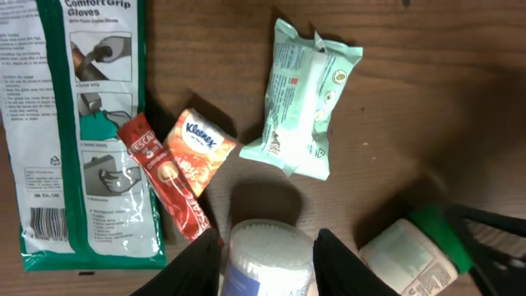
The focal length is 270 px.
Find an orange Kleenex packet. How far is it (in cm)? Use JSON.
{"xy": [200, 144], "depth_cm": 22.7}
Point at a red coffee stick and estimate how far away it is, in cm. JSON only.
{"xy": [146, 151], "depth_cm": 20.7}
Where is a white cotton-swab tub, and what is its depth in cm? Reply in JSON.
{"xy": [269, 267], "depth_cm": 20.5}
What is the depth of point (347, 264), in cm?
6.7
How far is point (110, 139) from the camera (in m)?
0.21
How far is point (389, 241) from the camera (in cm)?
23.7
